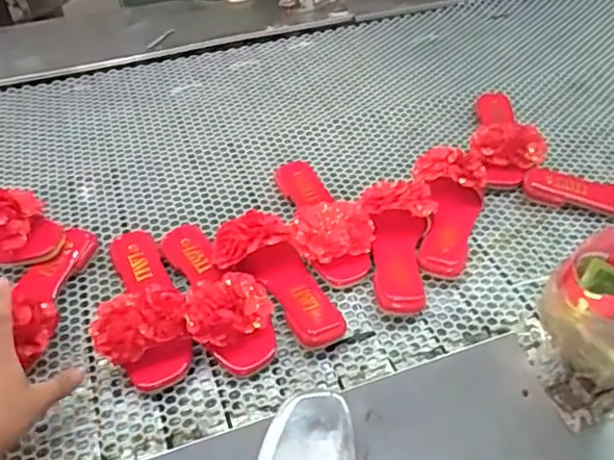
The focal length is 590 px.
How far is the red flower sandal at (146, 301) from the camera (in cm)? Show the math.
Endpoints: (121, 234), (156, 390)
True span ≈ 19.5 cm
Span in the image = √((156 - 121)² + (390 - 234)²) = 160 px
Distance from the camera = focal length · true span / span in the image = 590 · 19.5 / 160 = 71.9 cm
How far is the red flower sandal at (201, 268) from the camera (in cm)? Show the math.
Endpoints: (163, 235), (268, 363)
True span ≈ 20.6 cm
Span in the image = √((268 - 163)² + (363 - 235)²) = 166 px
Distance from the camera = focal length · true span / span in the image = 590 · 20.6 / 166 = 73.2 cm
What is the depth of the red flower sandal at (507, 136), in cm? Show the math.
Endpoints: (501, 92), (501, 188)
True span ≈ 15.3 cm
Span in the image = 188 - 92 = 96 px
Distance from the camera = focal length · true span / span in the image = 590 · 15.3 / 96 = 94.0 cm
